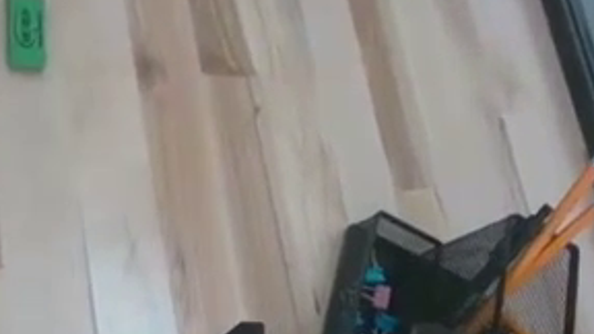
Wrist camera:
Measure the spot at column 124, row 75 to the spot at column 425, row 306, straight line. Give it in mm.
~238 mm

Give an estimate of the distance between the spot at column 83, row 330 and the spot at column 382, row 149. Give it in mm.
~248 mm

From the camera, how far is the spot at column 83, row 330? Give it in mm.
~343 mm

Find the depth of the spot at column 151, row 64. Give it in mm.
~422 mm

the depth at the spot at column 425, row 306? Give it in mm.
~431 mm

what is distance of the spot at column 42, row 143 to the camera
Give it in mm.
~370 mm

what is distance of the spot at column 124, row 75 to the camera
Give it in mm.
~411 mm

